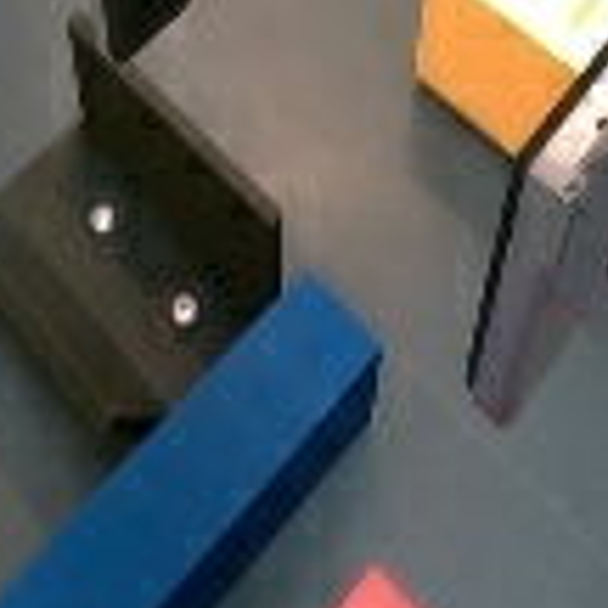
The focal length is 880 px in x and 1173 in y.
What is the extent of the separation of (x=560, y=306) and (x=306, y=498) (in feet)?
0.684

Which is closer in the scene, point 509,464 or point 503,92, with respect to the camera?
point 509,464

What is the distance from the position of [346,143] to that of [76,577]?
0.670 feet

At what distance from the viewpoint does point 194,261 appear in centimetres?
36.4

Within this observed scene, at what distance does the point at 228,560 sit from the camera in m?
0.293

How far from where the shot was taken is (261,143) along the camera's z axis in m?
0.405

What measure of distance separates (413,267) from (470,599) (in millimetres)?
112

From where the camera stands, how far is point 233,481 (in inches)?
11.25

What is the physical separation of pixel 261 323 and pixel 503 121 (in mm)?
147

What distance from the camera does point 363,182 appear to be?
0.397 meters

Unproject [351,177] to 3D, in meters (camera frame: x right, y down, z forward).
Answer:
(0.021, -0.042, 0.398)

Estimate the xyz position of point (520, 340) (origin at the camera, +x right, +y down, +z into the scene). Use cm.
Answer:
(3.1, 0.4, 13.0)

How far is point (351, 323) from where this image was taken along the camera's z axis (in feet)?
1.039

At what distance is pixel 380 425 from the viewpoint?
34.0 cm

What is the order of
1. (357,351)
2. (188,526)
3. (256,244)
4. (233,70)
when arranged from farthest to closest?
1. (233,70)
2. (256,244)
3. (357,351)
4. (188,526)

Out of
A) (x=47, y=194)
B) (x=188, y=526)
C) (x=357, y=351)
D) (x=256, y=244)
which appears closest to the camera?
(x=188, y=526)

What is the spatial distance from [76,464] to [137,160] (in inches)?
4.00

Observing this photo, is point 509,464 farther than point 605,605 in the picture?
Yes

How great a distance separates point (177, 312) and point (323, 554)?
9.1 cm

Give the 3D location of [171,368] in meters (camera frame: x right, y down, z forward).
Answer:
(-0.052, 0.019, 0.339)

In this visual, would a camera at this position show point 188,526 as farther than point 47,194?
No

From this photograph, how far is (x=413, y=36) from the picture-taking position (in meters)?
0.443

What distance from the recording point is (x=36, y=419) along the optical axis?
0.334 metres
